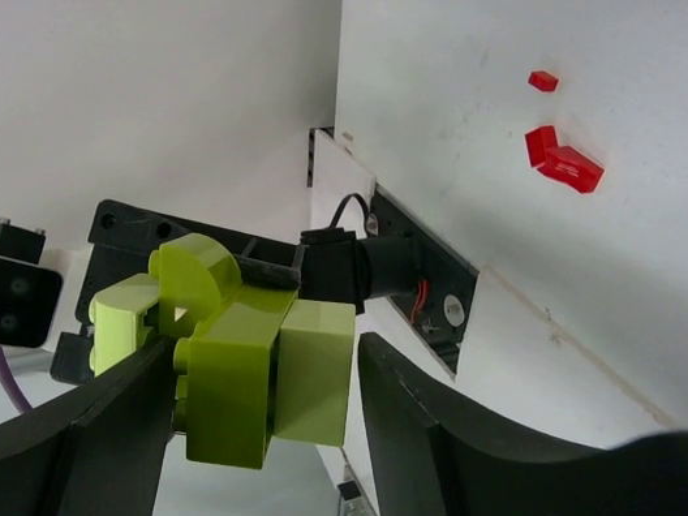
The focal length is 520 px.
sideways offset the yellow-green brick @ [318, 329] vs gripper Answer: right by 14mm
